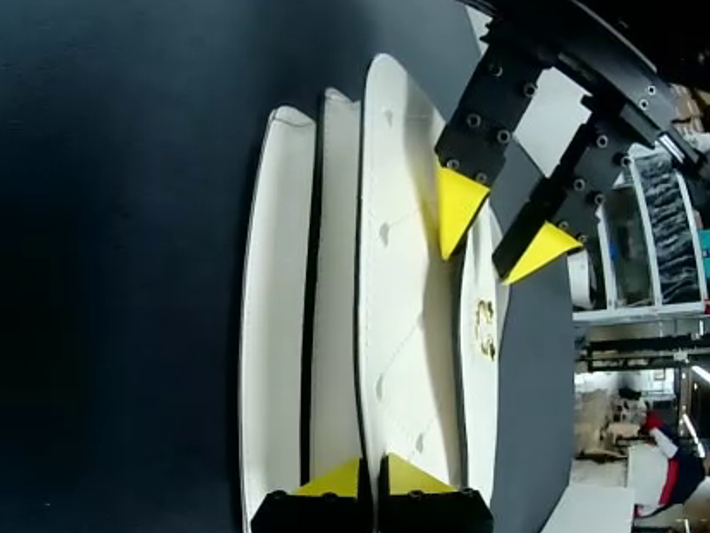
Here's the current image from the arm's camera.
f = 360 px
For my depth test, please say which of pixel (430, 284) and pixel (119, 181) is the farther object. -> Pixel (430, 284) is farther.
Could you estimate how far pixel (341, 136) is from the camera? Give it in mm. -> 179 mm, roughly.
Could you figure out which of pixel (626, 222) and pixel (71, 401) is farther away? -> Probably pixel (626, 222).
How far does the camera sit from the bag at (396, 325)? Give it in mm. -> Looks like 122 mm.
